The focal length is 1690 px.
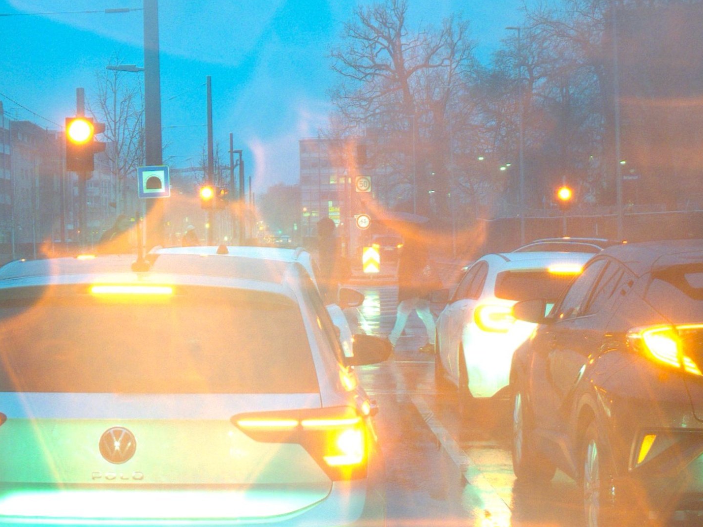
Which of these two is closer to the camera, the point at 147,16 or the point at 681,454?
the point at 681,454

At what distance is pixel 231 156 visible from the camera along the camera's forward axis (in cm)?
3174

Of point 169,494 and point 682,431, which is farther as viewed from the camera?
point 682,431

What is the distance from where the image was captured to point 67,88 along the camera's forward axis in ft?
103

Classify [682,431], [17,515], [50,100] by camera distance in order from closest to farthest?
[17,515], [682,431], [50,100]

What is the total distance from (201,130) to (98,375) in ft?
88.0

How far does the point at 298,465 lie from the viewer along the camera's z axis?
5.17 meters

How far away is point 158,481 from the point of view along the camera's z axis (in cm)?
512

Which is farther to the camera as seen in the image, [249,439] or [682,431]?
[682,431]

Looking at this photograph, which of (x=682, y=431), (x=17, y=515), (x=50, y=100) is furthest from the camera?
(x=50, y=100)

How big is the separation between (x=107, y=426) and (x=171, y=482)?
26 cm

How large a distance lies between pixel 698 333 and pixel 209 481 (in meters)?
3.03

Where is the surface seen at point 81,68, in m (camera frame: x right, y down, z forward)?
(-5.06, -3.63, 31.49)

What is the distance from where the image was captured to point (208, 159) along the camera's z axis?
31.8 metres

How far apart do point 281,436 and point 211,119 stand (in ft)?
88.1

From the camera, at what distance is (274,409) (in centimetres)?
521

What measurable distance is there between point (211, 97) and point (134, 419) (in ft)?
88.1

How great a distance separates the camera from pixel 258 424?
5.19m

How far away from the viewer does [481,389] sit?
13.8m

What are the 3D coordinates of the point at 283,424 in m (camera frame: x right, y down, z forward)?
(-0.21, 0.50, 5.22)

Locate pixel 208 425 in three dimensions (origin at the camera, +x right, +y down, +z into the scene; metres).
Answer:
(-0.44, 0.49, 5.15)

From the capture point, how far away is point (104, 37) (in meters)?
31.3

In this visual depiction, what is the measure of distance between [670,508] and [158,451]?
308 cm
